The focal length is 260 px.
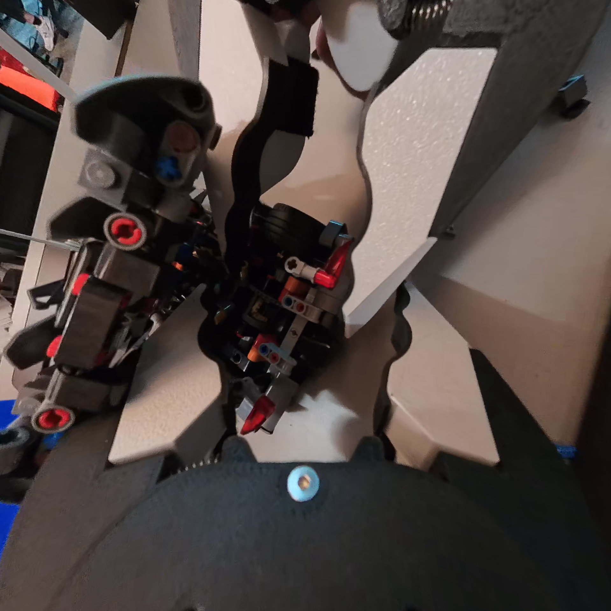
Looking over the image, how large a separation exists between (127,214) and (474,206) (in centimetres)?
15.5

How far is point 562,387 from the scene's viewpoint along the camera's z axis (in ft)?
0.370

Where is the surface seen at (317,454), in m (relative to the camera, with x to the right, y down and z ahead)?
(0.008, 0.094, 0.161)

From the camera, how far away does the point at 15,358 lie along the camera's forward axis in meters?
0.075

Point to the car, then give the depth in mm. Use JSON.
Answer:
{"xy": [291, 314], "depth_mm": 137}

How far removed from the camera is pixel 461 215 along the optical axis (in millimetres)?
139

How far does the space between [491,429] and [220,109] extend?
123 millimetres

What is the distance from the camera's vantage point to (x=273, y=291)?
13.8 cm

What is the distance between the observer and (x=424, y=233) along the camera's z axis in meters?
0.076

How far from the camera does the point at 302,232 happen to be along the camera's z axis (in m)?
0.128

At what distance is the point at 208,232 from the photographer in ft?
0.423

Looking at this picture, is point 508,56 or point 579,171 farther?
point 579,171

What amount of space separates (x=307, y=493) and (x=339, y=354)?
0.113 m

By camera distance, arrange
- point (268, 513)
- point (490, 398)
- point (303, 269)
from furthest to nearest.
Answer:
point (303, 269)
point (490, 398)
point (268, 513)

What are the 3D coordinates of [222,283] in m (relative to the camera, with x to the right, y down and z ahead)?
(-0.044, -0.012, 0.136)

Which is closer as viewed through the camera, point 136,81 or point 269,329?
point 136,81

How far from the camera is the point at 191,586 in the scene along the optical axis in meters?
0.038

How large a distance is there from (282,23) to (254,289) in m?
0.098
